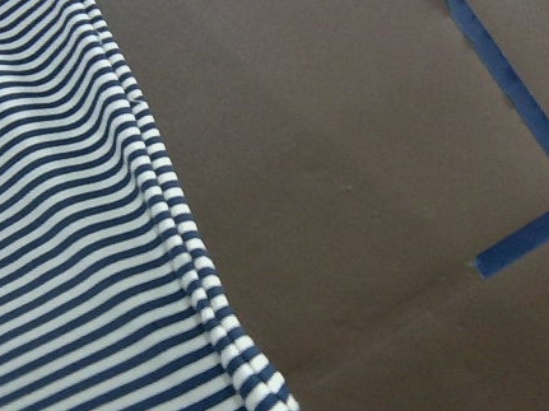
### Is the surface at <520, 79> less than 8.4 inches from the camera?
No.

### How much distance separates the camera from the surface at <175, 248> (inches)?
7.9 inches.

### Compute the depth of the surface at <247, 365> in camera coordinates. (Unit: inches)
6.9 inches.

